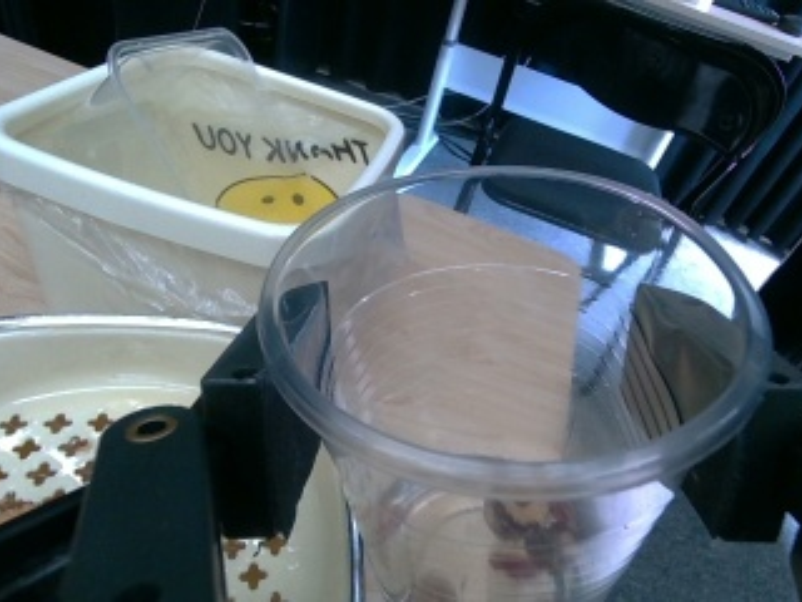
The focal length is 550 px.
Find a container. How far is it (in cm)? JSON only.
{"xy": [114, 179], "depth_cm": 21.1}
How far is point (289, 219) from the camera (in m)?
0.384
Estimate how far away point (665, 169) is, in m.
1.969
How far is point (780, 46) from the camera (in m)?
1.202
